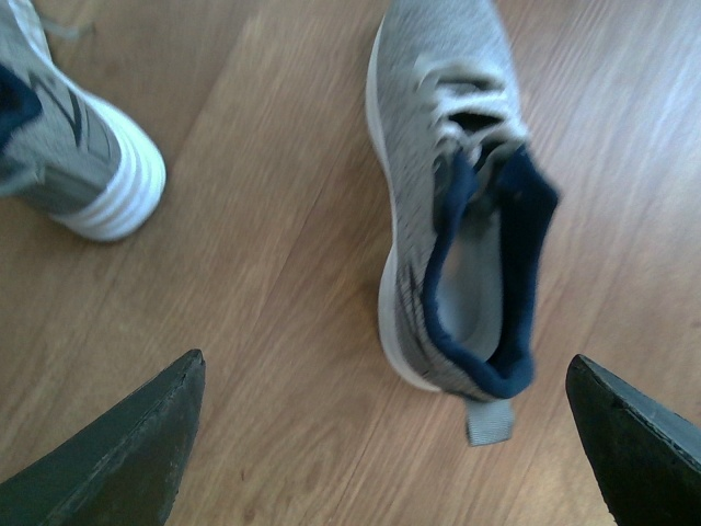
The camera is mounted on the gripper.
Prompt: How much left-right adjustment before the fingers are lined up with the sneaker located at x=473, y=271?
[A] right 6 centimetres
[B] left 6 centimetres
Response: A

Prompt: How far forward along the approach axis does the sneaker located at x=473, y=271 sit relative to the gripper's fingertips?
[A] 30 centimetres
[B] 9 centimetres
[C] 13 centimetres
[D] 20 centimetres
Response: C

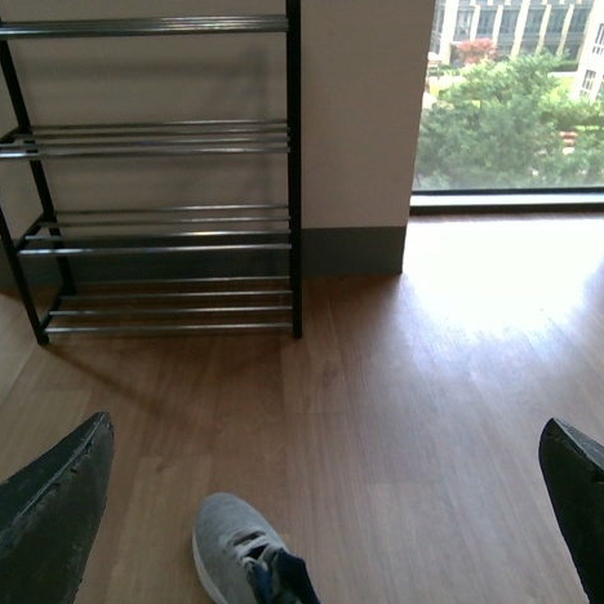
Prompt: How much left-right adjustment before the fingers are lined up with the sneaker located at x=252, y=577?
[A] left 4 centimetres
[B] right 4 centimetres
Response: A

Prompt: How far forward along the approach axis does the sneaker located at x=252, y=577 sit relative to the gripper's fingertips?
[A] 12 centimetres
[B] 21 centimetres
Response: B

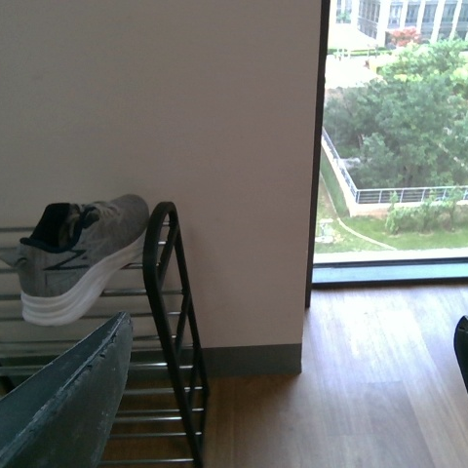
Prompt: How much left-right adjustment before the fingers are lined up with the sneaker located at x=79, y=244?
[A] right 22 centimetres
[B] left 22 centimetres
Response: B

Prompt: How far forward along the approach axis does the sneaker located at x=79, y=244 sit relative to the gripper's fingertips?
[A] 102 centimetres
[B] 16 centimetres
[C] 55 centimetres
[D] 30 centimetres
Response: D

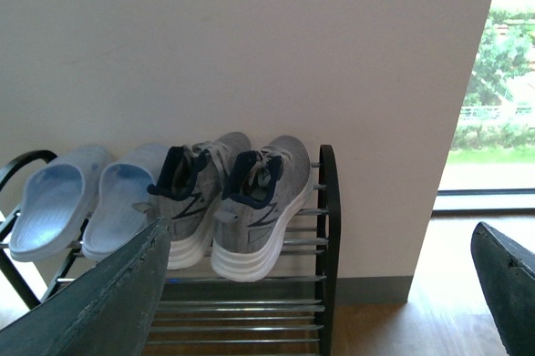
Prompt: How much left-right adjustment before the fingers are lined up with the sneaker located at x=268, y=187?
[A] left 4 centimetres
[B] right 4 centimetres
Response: A

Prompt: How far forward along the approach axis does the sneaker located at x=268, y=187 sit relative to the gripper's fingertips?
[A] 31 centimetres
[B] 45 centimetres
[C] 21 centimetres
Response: A

